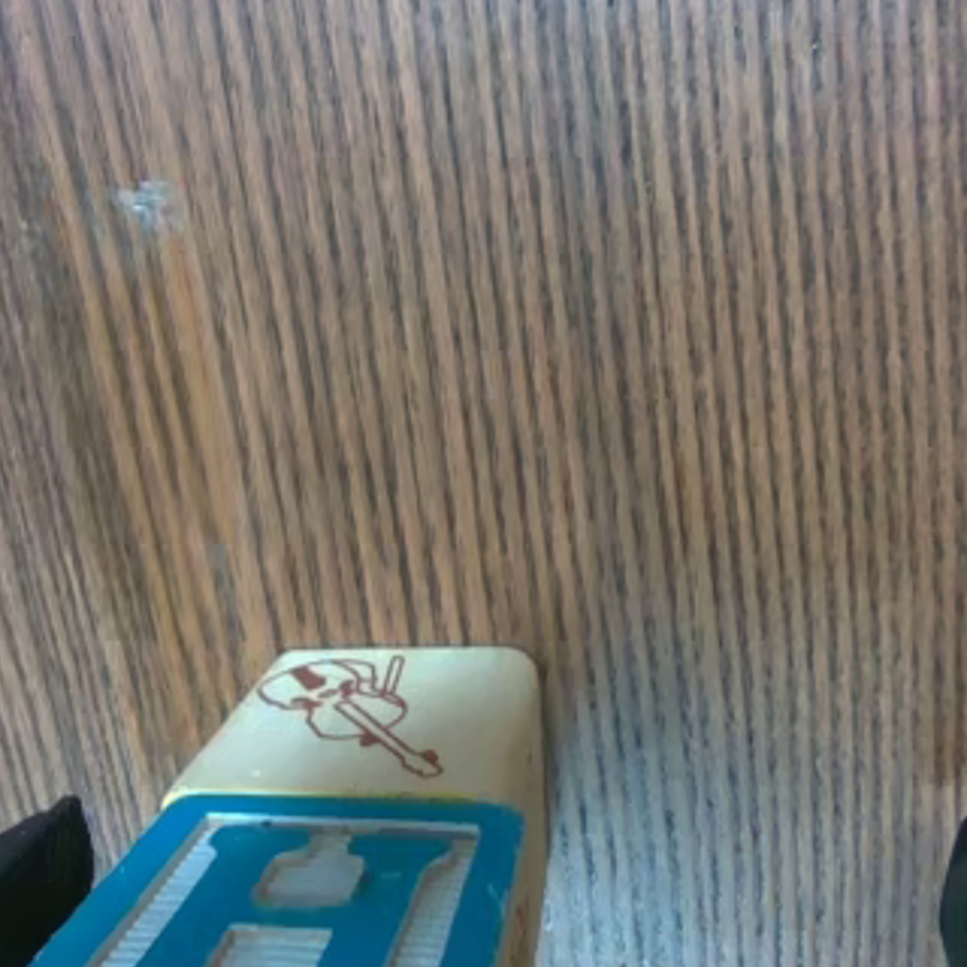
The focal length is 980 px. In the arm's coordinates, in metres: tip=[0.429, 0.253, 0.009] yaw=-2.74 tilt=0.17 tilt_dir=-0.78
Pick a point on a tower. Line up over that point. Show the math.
Tower: at (327, 868)
Going straight down, the gripper lands at: (527, 758)
Offset right in the image ≈ -0.011 m
Offset up in the image ≈ 0.015 m (as if seen from straight overhead; perspective puts the point's pixel below the landing spot)
Image right, in the arm's axes = (cos(yaw), sin(yaw)) = (cos(-2.74), sin(-2.74)) = (-0.920, -0.391)
Image up, in the arm's axes = (-sin(yaw), cos(yaw)) = (0.391, -0.920)
Move = offset right · image right + offset up · image up = -0.011 · (-0.920, -0.391) + 0.015 · (0.391, -0.920) = (0.016, -0.009) m
New position = tip + move = (0.429, 0.253) + (0.016, -0.009) = (0.445, 0.244) m
Length of the move = √(0.016² + (-0.009)²) = 0.018 m
Lined up before the move (within 0.02 m)? 0.018 < 0.02, so yes
